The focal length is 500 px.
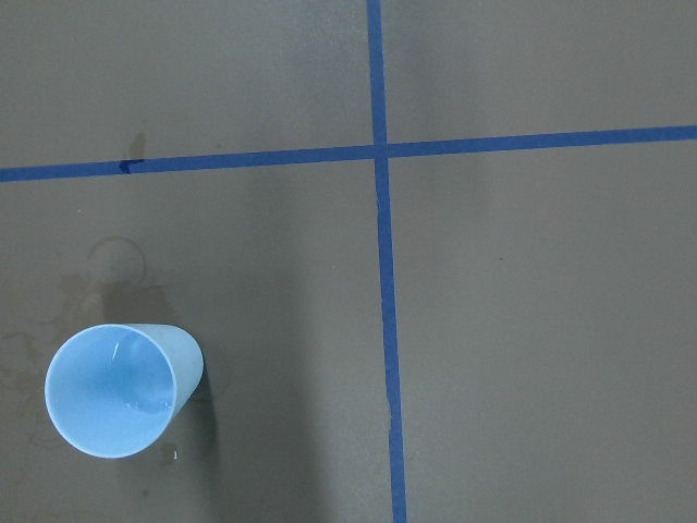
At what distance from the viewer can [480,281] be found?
1.195 feet

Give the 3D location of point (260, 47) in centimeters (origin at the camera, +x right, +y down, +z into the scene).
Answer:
(-6.5, -15.6, 36.9)

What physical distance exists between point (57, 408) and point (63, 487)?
0.124 m

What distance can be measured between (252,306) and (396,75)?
19.9cm

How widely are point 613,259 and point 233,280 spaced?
27.6 cm

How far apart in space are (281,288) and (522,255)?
0.579 ft

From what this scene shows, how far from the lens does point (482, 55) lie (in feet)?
1.196

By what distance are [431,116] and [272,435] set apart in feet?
0.854

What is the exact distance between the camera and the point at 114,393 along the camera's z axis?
1.129 ft

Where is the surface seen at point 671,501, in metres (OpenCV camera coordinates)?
(0.233, 0.175, 0.360)

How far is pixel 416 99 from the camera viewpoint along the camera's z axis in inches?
14.40

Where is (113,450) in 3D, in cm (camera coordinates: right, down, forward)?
(-13.5, 11.0, 28.9)

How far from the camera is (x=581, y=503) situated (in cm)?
36.2

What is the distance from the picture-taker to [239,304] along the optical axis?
1.210ft

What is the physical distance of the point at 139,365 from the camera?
36.2 centimetres

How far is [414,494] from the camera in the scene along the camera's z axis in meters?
0.365

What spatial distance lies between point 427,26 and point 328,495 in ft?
1.146

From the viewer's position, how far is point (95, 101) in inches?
14.65
